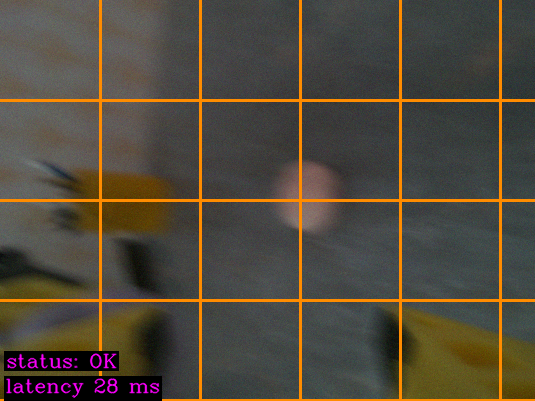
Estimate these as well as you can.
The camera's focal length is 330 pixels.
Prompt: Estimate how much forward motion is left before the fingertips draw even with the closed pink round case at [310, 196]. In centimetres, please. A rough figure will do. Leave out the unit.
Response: 13

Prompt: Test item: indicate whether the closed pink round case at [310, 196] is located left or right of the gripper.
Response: right

